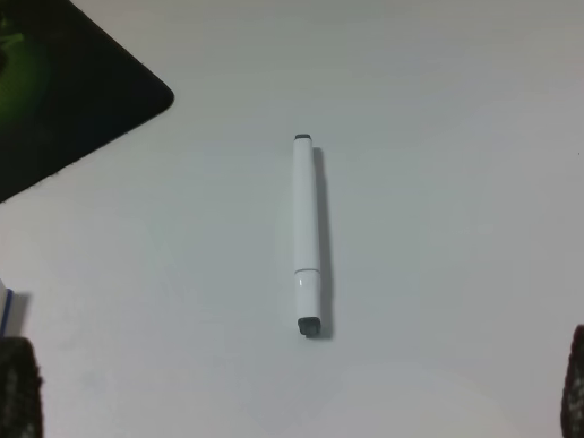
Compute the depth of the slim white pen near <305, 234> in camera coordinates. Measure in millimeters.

About 436 millimeters from the camera.

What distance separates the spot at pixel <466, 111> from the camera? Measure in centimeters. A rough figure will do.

It's 52 centimeters away.

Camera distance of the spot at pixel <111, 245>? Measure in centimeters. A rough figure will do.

46 centimeters.

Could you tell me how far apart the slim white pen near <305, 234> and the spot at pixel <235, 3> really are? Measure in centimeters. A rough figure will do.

Best guess: 28 centimeters.

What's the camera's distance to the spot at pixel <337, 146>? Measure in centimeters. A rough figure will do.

Around 51 centimeters.

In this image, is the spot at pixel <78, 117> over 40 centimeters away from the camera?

yes

